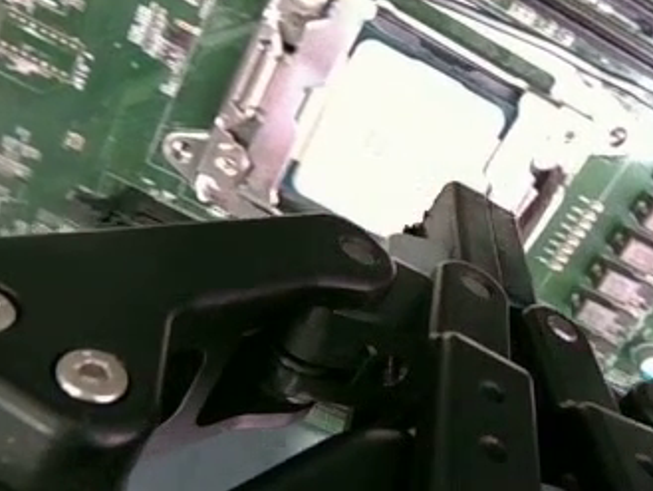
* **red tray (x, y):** not in view
* **sensor-to-cpu near (397,132) distance:** 19.0cm
* **dist the point at (157,144) to the point at (374,334):** 11.5cm
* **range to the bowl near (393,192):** can't see any bowl
* **estimated 3D distance, the point at (632,237) to the point at (449,136):** 5.5cm
